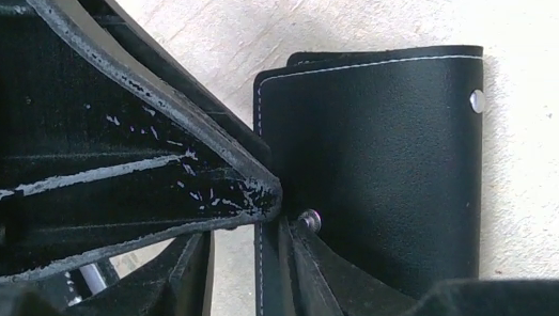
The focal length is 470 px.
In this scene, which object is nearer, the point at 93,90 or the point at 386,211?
the point at 93,90

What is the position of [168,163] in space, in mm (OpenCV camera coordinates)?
(-29, 1, 118)

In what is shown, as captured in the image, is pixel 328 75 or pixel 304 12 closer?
pixel 328 75

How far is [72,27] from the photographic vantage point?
3.46 inches

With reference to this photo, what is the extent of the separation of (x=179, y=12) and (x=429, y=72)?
5.20 inches

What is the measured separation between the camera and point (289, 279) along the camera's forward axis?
0.424 ft

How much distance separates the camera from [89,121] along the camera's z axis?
0.105 metres

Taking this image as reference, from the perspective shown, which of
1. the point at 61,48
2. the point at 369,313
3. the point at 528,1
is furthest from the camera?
the point at 528,1

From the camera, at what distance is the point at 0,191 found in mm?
100

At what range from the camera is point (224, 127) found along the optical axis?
14.1 centimetres

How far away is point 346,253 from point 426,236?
0.025 meters

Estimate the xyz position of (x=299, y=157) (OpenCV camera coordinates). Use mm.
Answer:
(7, 0, 157)

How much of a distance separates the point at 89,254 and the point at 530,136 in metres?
0.126

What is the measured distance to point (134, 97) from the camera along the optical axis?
0.106 metres

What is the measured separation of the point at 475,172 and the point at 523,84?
31 mm

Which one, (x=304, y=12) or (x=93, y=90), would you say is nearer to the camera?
(x=93, y=90)

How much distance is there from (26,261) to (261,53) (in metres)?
0.119

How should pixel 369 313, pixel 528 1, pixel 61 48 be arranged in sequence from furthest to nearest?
pixel 528 1 → pixel 61 48 → pixel 369 313

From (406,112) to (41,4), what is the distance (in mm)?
98

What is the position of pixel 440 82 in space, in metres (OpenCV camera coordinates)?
(0.045, -0.021, 0.130)

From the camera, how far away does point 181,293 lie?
0.087 m

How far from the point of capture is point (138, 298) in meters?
0.082

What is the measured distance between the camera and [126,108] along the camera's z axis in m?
0.107
